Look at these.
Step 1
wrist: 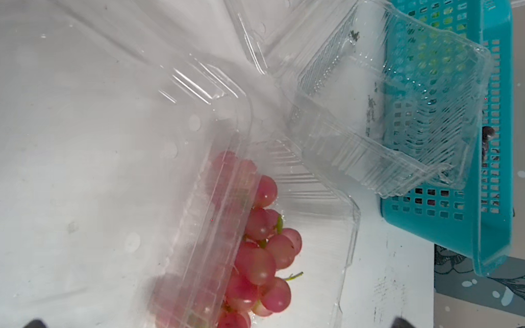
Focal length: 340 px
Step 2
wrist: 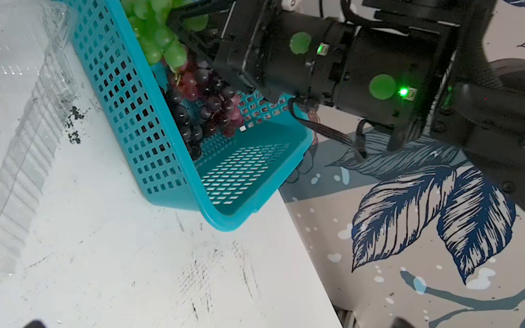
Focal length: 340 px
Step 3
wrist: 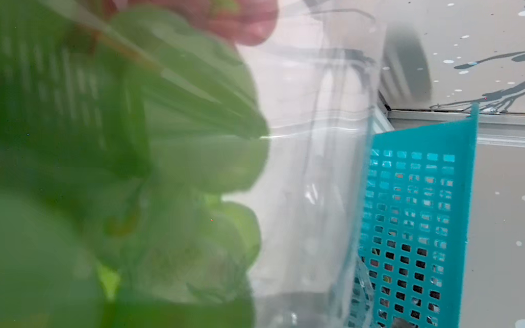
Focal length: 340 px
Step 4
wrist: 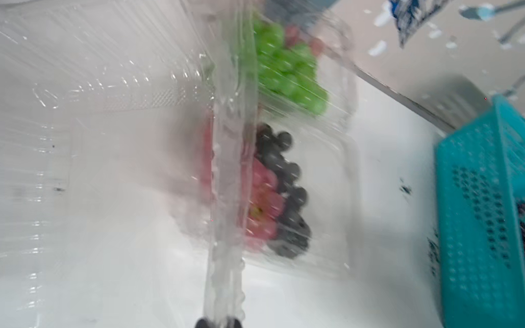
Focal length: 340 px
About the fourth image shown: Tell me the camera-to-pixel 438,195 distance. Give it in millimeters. 580 mm or so.
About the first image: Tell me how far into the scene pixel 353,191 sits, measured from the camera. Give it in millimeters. It's about 404 mm away.
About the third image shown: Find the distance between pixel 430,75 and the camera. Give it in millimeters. Maybe 488 mm.
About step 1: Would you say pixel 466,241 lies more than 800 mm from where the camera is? no
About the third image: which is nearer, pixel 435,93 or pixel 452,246 That's pixel 452,246.
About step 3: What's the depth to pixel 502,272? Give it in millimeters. It's 588 mm away.
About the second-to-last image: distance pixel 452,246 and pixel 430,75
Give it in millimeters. Just about 244 mm.
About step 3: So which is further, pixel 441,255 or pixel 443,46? Pixel 443,46 is farther.
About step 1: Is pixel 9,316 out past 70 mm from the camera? yes
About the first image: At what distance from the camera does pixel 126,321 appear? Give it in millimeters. Estimated at 184 mm.
